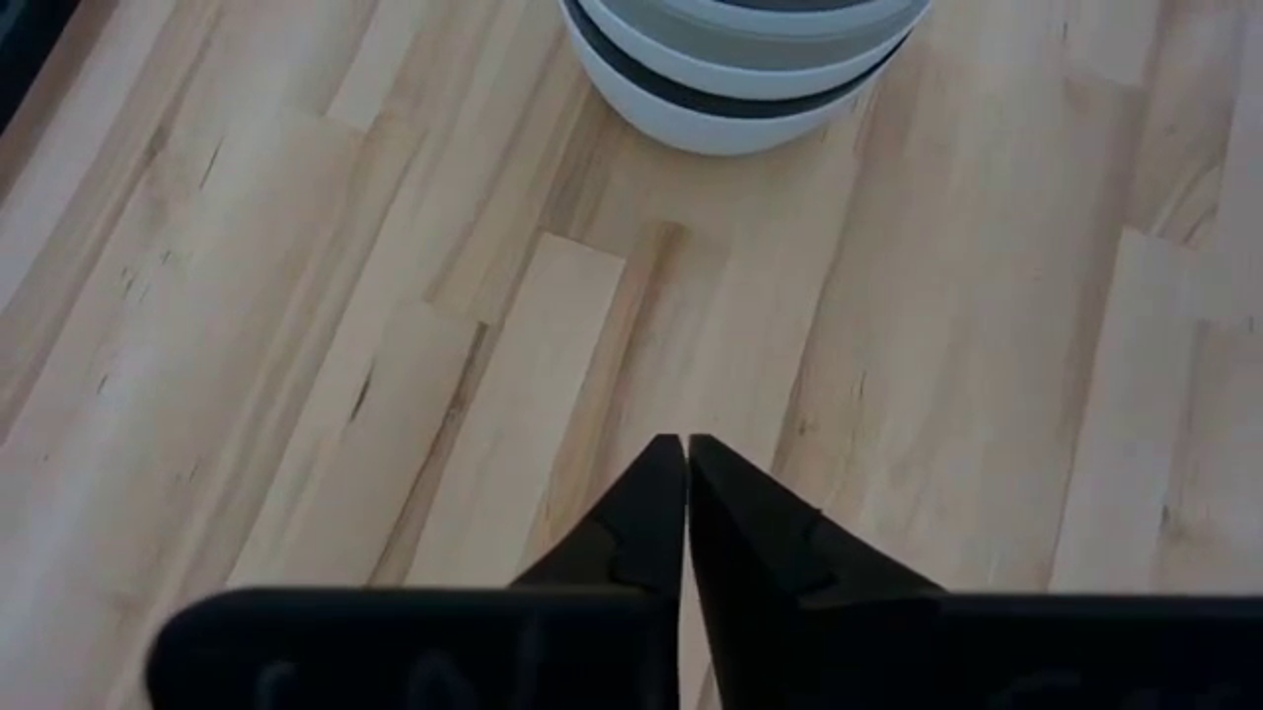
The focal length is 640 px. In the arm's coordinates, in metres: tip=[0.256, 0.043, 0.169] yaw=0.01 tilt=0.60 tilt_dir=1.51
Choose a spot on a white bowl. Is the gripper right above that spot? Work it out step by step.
White bowl: pixel (739, 81)
Spot straight below the gripper: (642, 503)
Offset right in the picture ≈ 0.030 m
Offset up in the picture ≈ 0.149 m
Picture right, in the arm's axes = (cos(yaw), sin(yaw)) = (cos(0.01), sin(0.01)) = (1.000, 0.010)
Picture up, in the arm's axes = (-sin(yaw), cos(yaw)) = (-0.010, 1.000)
Move = offset right × picture right + offset up × picture up = 0.030 × (1.000, 0.010) + 0.149 × (-0.010, 1.000) = (0.029, 0.149) m
Goal = tip + move = (0.256, 0.043) + (0.029, 0.149) = (0.285, 0.192) m
Distance to move = √(0.029² + 0.149²) = 0.152 m
Lined up (within 0.02 m)? 0.152 ≥ 0.02, so no
